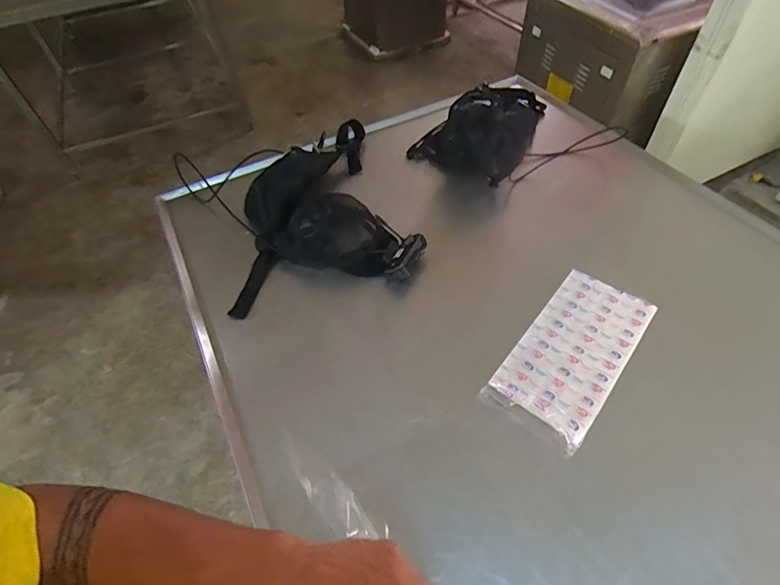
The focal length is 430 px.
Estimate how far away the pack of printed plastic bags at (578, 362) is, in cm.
72.3
